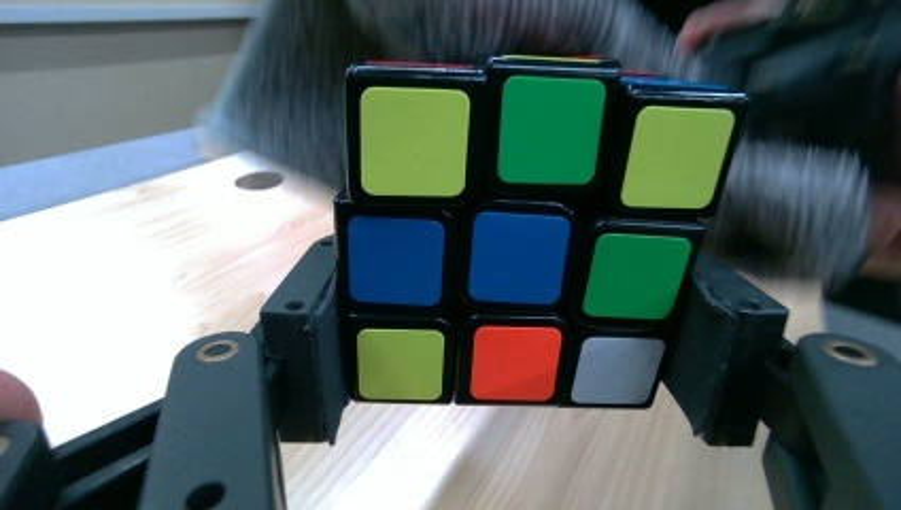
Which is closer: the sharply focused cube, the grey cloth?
the sharply focused cube
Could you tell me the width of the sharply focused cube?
2.4 inches
